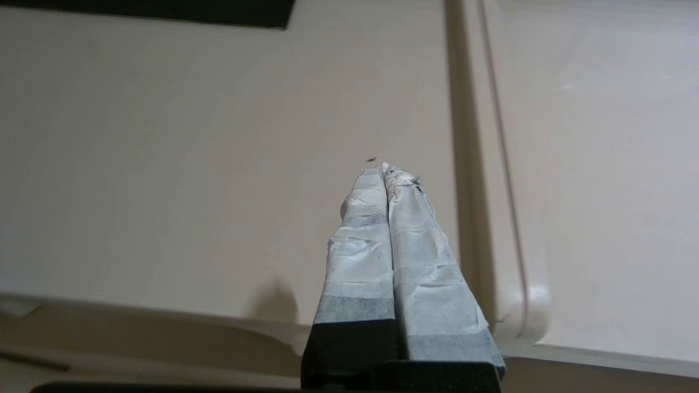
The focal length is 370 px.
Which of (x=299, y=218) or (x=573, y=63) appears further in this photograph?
(x=573, y=63)

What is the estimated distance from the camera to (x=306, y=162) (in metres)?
0.284

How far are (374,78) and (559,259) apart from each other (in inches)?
8.12

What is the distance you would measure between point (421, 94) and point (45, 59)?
0.331m

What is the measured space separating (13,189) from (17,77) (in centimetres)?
11.1

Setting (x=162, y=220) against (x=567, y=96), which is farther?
(x=567, y=96)

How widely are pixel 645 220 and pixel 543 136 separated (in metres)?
0.094

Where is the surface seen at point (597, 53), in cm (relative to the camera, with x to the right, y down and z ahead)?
(23.4, -13.6, 34.1)

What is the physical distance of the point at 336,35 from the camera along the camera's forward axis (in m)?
0.350

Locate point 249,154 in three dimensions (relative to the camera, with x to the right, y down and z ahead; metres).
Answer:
(-0.078, -0.032, 0.287)

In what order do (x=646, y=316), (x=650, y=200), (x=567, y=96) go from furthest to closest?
(x=567, y=96) > (x=650, y=200) > (x=646, y=316)

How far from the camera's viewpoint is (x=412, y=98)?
31.6 cm

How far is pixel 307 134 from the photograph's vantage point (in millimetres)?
296

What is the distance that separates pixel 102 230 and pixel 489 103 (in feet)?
0.964

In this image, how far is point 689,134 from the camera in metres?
0.297

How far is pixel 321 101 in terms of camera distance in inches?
12.31

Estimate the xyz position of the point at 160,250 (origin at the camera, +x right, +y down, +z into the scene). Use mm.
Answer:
(-128, 36, 249)

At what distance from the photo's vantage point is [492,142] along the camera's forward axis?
256 millimetres

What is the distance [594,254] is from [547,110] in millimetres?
127

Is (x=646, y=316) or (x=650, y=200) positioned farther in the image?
(x=650, y=200)

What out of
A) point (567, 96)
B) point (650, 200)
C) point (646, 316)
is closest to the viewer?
point (646, 316)

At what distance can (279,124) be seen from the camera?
0.985 ft

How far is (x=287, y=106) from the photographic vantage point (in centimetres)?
30.9
